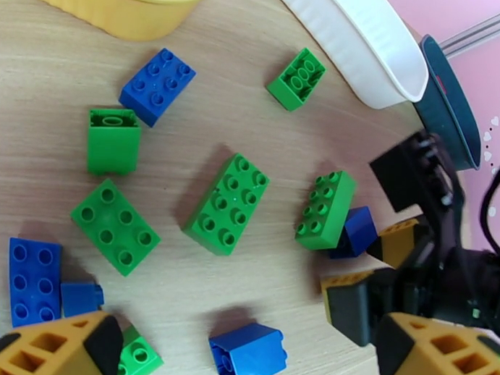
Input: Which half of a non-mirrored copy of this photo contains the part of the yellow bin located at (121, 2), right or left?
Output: Left
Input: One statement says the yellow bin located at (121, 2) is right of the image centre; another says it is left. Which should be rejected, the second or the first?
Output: The first
